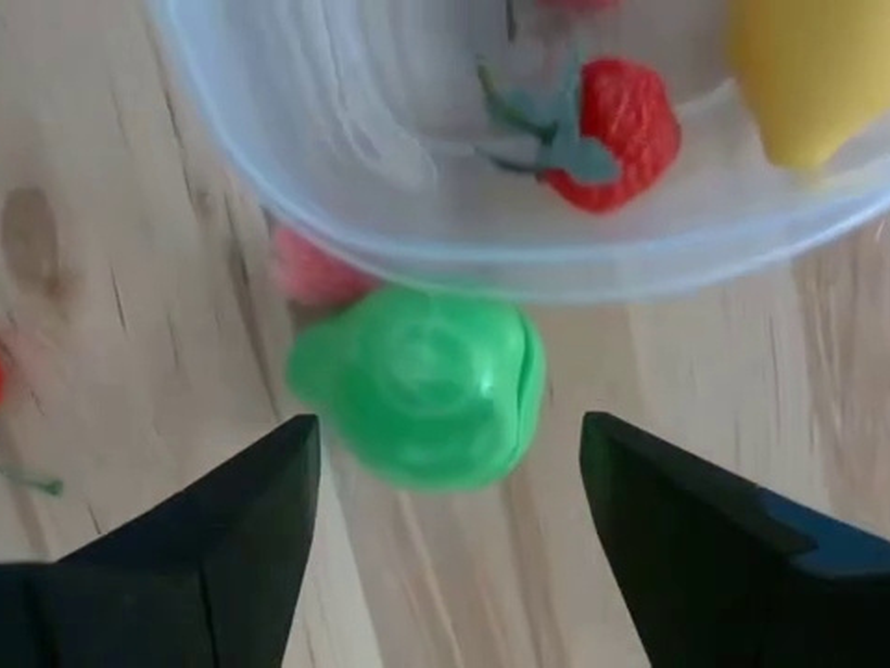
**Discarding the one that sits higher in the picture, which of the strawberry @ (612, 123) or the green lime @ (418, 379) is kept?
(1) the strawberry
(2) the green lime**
2

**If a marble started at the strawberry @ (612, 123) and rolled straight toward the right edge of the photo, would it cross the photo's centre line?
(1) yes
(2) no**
2

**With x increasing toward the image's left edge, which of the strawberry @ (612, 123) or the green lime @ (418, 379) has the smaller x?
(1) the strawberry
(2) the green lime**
1

